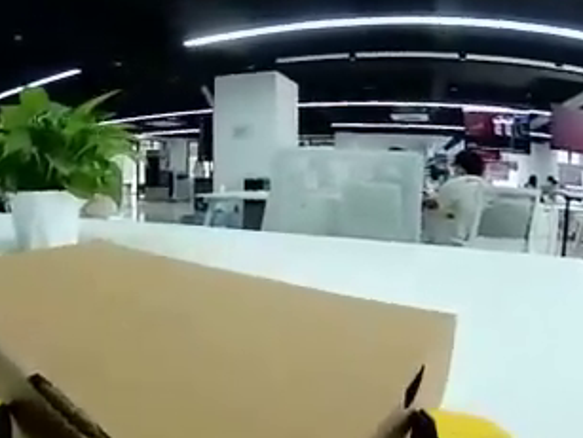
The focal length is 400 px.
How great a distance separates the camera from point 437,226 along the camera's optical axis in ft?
9.377

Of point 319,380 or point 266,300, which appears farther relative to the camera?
point 266,300

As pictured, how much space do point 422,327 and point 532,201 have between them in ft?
8.233

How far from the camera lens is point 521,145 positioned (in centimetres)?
295.6

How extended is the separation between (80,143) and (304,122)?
5.744m

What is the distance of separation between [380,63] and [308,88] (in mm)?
1315

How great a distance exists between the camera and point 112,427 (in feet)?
0.251

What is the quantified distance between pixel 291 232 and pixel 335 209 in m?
0.141

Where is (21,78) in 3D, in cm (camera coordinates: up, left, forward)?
(198.1, 350.2, 424.0)

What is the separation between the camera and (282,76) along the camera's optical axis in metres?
5.755

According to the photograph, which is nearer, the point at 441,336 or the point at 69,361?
the point at 69,361

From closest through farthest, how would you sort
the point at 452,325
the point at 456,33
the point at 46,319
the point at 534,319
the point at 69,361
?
the point at 69,361 → the point at 46,319 → the point at 452,325 → the point at 534,319 → the point at 456,33

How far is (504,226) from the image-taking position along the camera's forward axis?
2.242 meters

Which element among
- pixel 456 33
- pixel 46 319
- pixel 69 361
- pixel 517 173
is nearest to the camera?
pixel 69 361

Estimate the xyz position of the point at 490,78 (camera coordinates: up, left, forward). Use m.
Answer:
(2.062, -3.108, 5.240)

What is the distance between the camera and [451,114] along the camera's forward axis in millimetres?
5722

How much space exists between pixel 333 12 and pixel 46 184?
11.927ft

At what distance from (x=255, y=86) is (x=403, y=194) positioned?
498.8cm

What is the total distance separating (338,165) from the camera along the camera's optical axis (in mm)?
1159

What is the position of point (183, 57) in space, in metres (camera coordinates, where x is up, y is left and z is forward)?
(2.049, 1.274, 4.611)

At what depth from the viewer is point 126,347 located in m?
0.119

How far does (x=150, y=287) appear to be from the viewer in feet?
0.607

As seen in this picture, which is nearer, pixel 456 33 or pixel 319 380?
pixel 319 380
